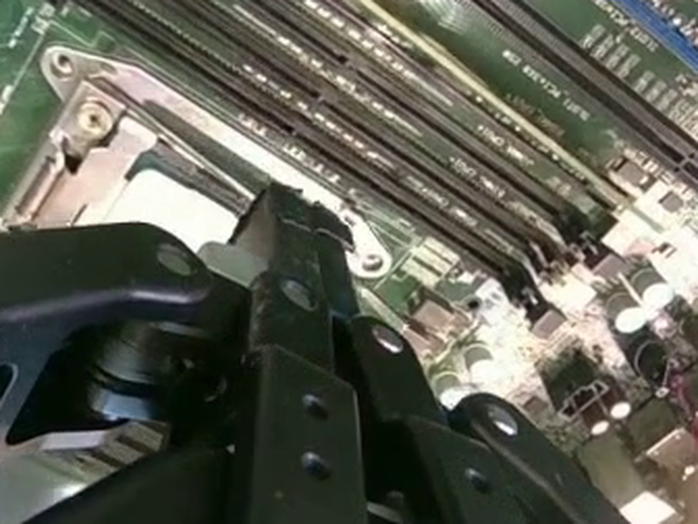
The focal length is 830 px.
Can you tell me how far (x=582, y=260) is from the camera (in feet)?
0.70

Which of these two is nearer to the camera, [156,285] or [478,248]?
[156,285]

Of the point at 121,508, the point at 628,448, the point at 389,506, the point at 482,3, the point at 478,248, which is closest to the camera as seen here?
the point at 121,508

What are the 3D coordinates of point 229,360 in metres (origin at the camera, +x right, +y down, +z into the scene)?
(-0.016, 0.013, 0.110)

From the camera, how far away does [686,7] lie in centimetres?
14.2

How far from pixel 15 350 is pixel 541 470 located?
69mm

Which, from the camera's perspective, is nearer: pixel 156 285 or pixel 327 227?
pixel 156 285

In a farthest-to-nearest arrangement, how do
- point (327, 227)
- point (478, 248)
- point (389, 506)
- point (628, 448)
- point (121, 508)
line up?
point (628, 448)
point (478, 248)
point (327, 227)
point (389, 506)
point (121, 508)

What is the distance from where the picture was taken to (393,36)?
0.19 metres

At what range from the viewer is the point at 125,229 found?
10.9cm

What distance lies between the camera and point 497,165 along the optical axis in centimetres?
21.1

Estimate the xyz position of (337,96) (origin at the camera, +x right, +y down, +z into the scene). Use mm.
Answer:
(-3, -39, 196)

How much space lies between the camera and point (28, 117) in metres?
0.19

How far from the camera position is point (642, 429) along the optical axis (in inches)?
10.01

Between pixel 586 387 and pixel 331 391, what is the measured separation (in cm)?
16.4

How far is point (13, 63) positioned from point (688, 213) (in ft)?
0.57

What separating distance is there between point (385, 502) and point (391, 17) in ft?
0.41

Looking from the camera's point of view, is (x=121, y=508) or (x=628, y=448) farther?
(x=628, y=448)

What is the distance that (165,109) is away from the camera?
7.58 inches

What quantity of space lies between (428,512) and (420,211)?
5.13 inches

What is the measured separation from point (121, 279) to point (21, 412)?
0.02 metres

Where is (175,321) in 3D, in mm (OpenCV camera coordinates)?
(-23, 8, 105)

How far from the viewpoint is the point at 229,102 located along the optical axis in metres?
0.19
